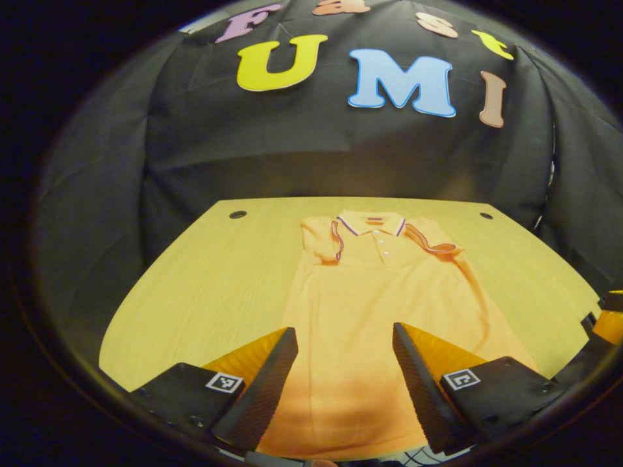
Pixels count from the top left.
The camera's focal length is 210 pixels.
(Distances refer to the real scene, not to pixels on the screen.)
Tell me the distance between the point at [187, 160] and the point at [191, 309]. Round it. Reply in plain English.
The 3D distance between the point at [187, 160] and the point at [191, 309] comes to 73 cm.
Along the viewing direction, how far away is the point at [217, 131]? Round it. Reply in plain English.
The distance from the camera to the point at [217, 131] comes out to 65 cm.
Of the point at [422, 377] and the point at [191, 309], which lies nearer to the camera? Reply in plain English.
Of the two, the point at [422, 377] and the point at [191, 309], the one nearest the camera is the point at [422, 377].
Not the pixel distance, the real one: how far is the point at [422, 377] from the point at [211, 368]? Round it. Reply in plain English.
Taking depth into account, the point at [422, 377] and the point at [211, 368] are 11 cm apart.
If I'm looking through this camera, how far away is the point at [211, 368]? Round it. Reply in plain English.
The point at [211, 368] is at a depth of 8 cm.
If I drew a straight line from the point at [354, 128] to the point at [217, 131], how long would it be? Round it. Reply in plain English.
A straight line from the point at [354, 128] to the point at [217, 131] would be 51 cm long.
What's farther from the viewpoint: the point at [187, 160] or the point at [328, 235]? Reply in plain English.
When the point at [187, 160] and the point at [328, 235] are compared by camera distance, the farther is the point at [187, 160].
